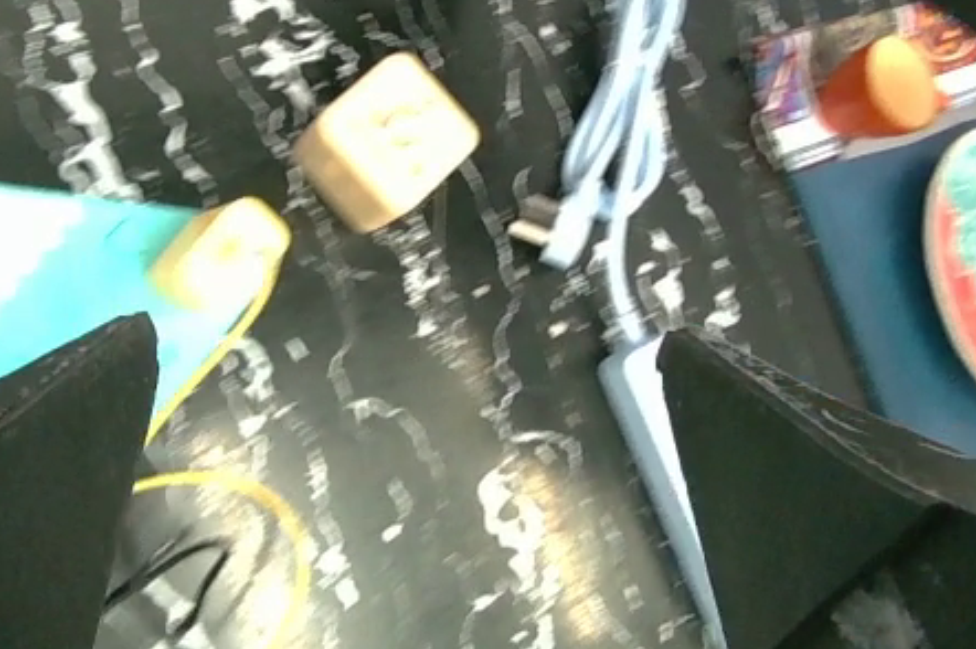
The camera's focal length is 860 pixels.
whats the distance to the yellow plug seen at x=232, y=243 from the gripper fingers
(1) 179 millimetres (2) 288 millimetres
=> (1) 179 millimetres
How far must the end effector move forward until its tips are level with the triangular power strip?
(1) 77 millimetres (2) 110 millimetres (3) 157 millimetres
=> (2) 110 millimetres
Align with the triangular power strip: left or right?
(1) left (2) right
=> (1) left
